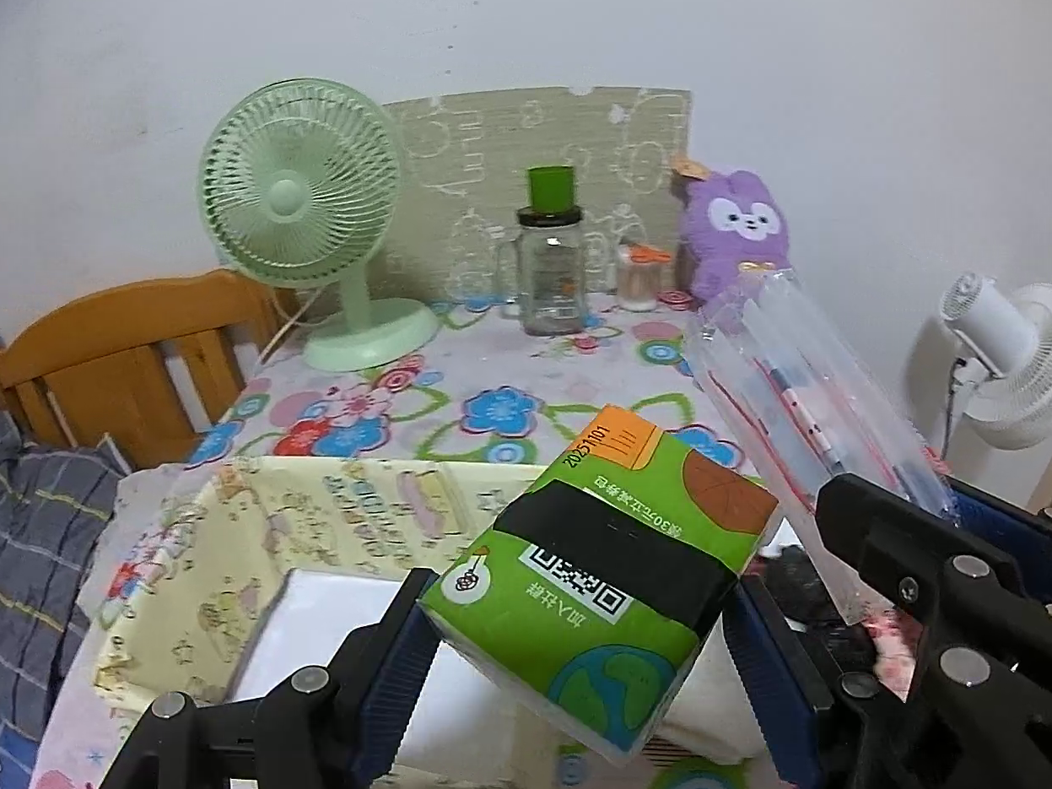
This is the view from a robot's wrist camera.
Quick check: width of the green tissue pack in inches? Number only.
2.0
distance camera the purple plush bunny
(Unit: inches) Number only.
21.9
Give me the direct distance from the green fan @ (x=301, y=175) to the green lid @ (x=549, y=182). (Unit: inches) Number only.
9.8
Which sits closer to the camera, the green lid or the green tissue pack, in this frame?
green tissue pack
